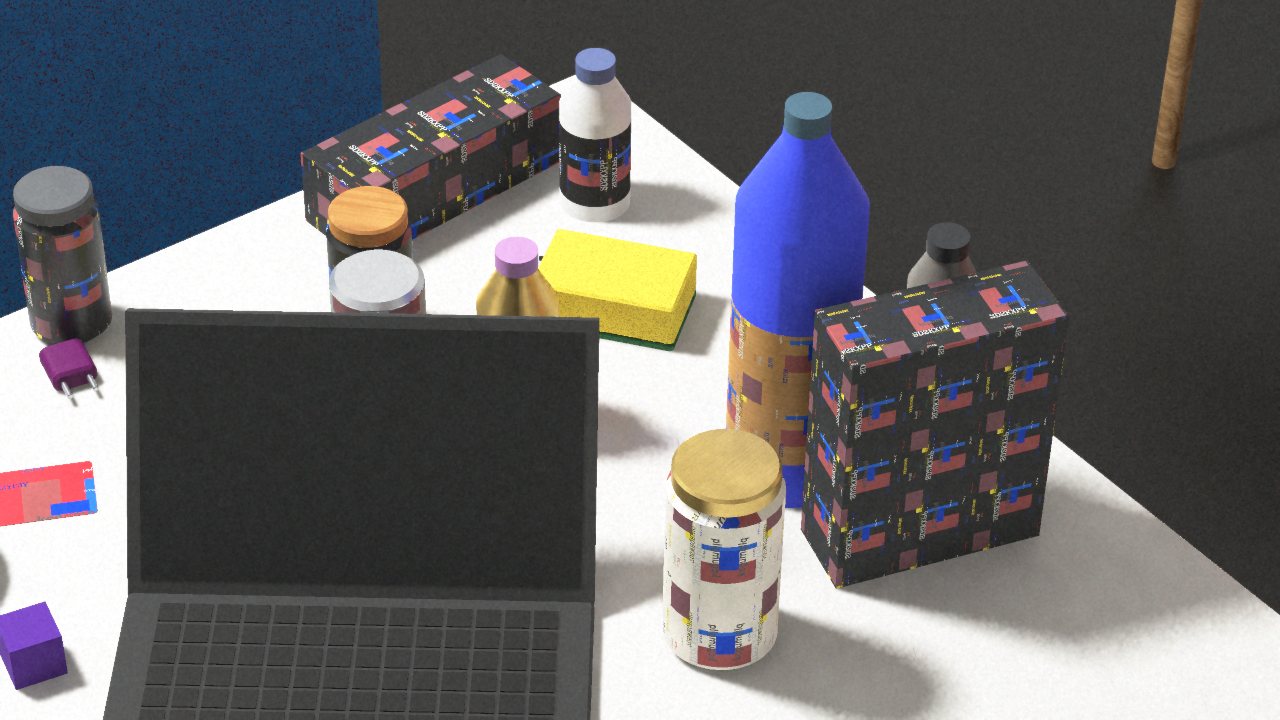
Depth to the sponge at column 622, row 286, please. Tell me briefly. About 7.3 ft.
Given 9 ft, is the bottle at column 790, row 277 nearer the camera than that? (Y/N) Y.
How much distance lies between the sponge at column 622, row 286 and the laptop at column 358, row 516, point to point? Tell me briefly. Roughly 1.0 ft.
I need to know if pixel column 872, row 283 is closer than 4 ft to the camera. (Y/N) N.
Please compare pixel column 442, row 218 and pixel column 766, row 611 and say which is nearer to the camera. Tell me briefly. pixel column 766, row 611
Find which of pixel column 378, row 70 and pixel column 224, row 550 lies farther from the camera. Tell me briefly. Pixel column 378, row 70 is the farther one.
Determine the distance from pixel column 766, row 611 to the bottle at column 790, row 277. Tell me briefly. 0.7 ft
